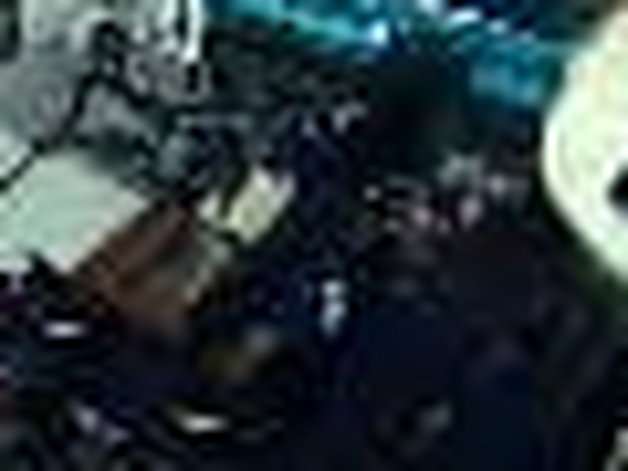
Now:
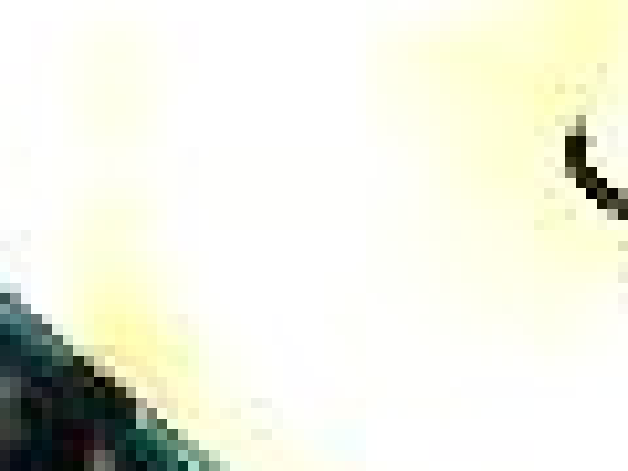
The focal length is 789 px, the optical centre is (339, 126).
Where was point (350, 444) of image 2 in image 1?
out of view
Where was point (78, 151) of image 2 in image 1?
out of view
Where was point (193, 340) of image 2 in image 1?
out of view
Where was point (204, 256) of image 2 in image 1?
out of view
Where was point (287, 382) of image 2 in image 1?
out of view
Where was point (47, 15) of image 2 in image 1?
out of view
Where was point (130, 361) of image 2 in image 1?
out of view
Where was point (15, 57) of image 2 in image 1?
out of view
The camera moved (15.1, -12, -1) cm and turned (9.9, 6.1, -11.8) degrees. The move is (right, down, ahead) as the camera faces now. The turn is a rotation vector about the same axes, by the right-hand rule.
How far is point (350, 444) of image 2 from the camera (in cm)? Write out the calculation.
Match in image 1: out of view, so can't triangulate
Estimated depth ≈ 27.3 cm
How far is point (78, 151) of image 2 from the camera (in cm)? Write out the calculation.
Match in image 1: out of view, so can't triangulate
Estimated depth ≈ 30.8 cm
